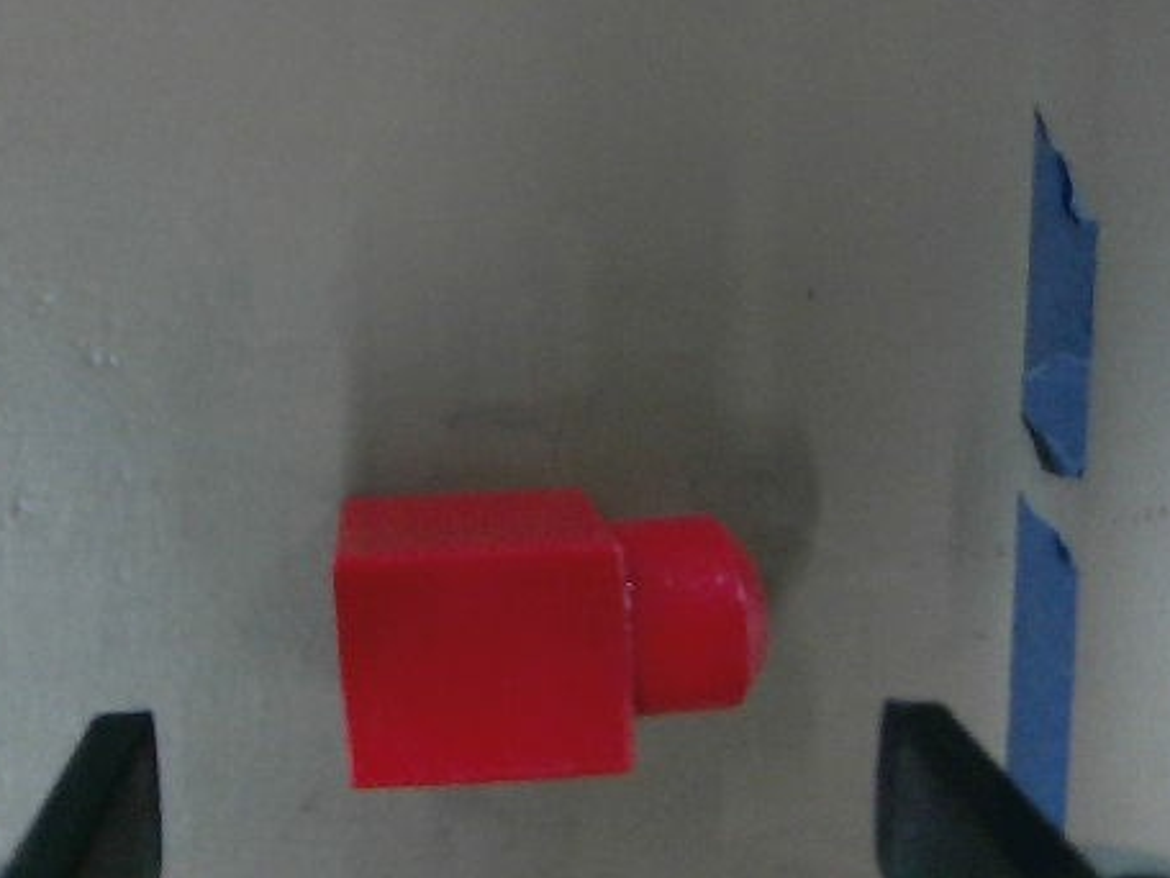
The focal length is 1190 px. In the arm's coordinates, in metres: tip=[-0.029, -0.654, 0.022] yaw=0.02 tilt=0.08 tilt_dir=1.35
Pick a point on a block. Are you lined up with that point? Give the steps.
Block: at (501, 643)
Spot straight below the gripper: (512, 738)
Error right in the image ≈ -0.002 m
Error up in the image ≈ 0.016 m
Image right, in the arm's axes = (cos(yaw), sin(yaw)) = (cos(0.02), sin(0.02)) = (1.000, 0.020)
Image up, in the arm's axes = (-sin(yaw), cos(yaw)) = (-0.020, 1.000)
Move = error right · image right + error up · image up = -0.002 · (1.000, 0.020) + 0.016 · (-0.020, 1.000) = (-0.002, 0.016) m
Target = tip + move = (-0.029, -0.654) + (-0.002, 0.016) = (-0.031, -0.638) m
Length of the move = √((-0.002)² + 0.016²) = 0.016 m
Lined up (within 0.02 m)? 0.016 < 0.02, so yes
